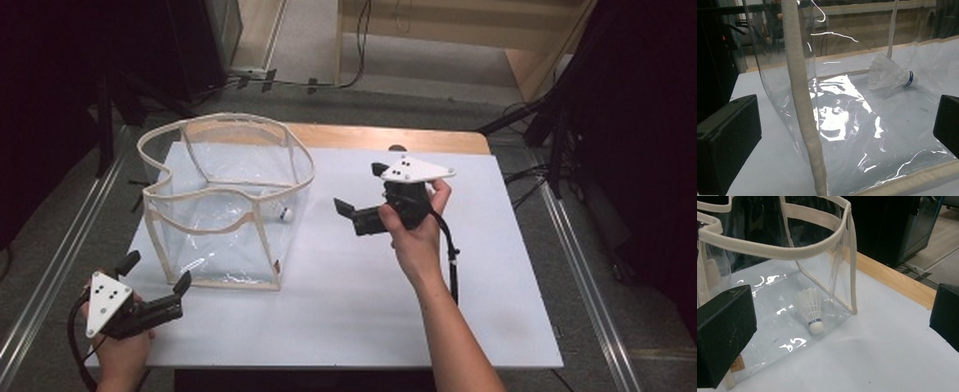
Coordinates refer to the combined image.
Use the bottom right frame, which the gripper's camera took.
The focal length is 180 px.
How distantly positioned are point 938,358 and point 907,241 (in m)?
1.484

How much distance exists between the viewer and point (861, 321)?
13.50 inches

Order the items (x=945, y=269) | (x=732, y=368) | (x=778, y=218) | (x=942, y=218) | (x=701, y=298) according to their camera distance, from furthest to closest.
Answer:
(x=942, y=218)
(x=945, y=269)
(x=778, y=218)
(x=732, y=368)
(x=701, y=298)

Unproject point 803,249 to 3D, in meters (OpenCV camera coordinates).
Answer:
(-0.019, -0.035, 0.139)

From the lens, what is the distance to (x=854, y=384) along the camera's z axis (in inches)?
10.08

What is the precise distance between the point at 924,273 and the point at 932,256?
0.393 m

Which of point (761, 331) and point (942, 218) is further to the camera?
point (942, 218)

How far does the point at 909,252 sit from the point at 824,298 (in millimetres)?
1586

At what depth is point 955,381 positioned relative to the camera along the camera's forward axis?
10.03 inches

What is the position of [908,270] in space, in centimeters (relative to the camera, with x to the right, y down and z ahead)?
(77.7, -22.5, 169.9)

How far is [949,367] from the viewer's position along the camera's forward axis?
10.68 inches

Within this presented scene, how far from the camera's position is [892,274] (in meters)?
0.489

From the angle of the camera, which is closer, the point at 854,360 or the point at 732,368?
the point at 732,368

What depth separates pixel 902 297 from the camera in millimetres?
390

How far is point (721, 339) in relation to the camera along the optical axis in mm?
64

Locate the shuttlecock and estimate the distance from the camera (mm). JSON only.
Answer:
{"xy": [812, 308], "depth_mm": 356}

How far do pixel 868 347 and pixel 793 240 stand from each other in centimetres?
28.0

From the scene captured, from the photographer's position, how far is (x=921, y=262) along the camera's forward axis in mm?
1820
